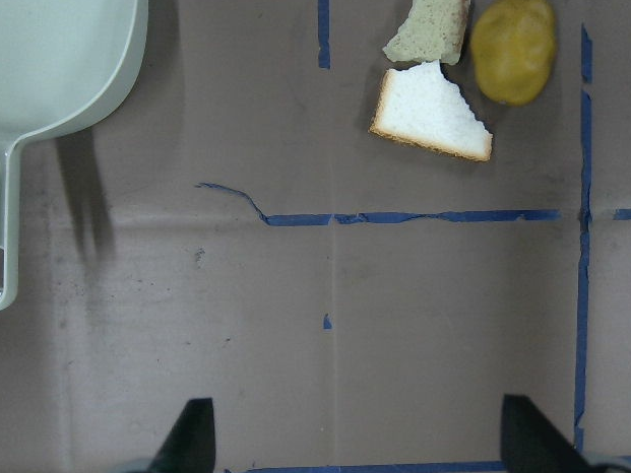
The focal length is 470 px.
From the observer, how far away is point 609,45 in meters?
0.42

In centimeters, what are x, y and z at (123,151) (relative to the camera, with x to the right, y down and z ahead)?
(-17.2, -7.6, 42.5)

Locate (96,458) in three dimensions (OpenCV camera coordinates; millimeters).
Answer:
(-207, 209, 445)

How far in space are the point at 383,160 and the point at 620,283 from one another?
0.25 metres

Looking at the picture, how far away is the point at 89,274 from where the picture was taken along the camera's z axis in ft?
1.42

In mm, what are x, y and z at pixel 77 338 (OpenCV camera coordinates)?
(-219, 94, 437)

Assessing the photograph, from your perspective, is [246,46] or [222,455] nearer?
[246,46]

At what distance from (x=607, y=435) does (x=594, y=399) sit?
3.9 centimetres

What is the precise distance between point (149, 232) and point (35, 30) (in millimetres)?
202

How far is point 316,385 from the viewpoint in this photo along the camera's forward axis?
0.44 metres

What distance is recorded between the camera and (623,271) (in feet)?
1.43

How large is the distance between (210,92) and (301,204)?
0.13 metres

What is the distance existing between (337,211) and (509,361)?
215 millimetres

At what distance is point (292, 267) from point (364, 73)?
0.611 feet

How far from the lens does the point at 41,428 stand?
1.450ft

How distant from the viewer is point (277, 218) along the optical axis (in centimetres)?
43.1

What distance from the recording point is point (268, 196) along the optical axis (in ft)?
1.41

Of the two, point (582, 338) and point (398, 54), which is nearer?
point (398, 54)

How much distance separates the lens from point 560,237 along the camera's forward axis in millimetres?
434

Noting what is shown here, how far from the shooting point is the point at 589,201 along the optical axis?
0.43m
